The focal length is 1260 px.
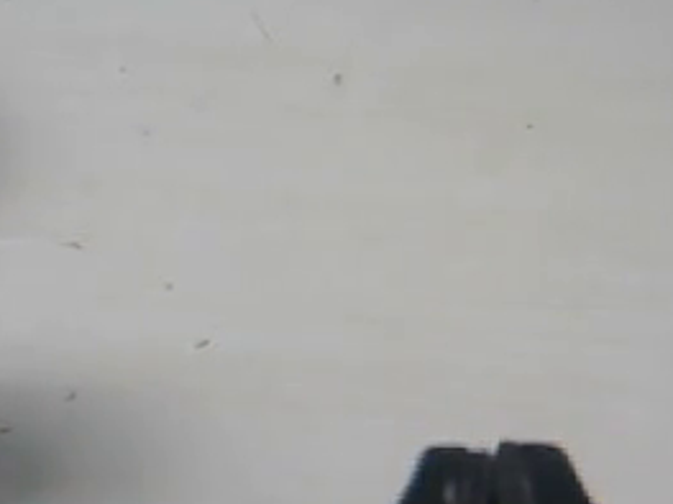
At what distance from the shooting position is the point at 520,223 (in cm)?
44.8

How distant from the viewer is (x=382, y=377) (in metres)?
0.39

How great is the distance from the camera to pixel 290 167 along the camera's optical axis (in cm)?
48.0

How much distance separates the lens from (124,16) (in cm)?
58.3

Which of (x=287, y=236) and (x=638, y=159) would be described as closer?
(x=287, y=236)

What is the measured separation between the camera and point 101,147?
49.5 centimetres

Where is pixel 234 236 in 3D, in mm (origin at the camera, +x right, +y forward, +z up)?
(-35, 448, 6)

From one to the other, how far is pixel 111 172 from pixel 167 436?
14.2 cm

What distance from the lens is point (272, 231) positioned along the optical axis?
448mm

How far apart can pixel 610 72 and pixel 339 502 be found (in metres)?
0.26

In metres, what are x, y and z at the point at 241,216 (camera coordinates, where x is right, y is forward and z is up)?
(-0.033, 0.457, 0.013)

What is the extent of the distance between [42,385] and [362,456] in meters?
0.10

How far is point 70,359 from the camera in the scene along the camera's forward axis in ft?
1.31

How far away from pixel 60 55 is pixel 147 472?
0.822ft

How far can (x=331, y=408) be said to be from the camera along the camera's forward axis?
377 millimetres

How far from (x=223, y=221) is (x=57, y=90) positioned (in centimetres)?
11.9

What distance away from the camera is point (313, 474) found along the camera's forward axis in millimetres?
358

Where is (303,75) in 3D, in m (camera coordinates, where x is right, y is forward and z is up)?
(-0.014, 0.537, 0.075)

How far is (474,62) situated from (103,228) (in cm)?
18.2
